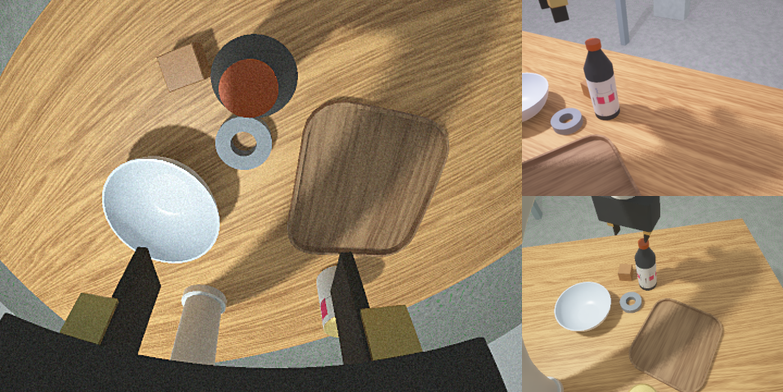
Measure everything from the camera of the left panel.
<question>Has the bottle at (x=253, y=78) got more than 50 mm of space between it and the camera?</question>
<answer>Yes</answer>
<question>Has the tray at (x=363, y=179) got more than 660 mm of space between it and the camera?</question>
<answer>No</answer>
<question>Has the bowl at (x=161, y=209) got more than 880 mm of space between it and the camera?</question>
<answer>No</answer>
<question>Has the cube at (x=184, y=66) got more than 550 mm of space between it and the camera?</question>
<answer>No</answer>
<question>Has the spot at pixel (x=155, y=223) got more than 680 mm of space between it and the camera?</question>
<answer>No</answer>
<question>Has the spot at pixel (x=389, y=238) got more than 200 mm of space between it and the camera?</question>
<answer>Yes</answer>
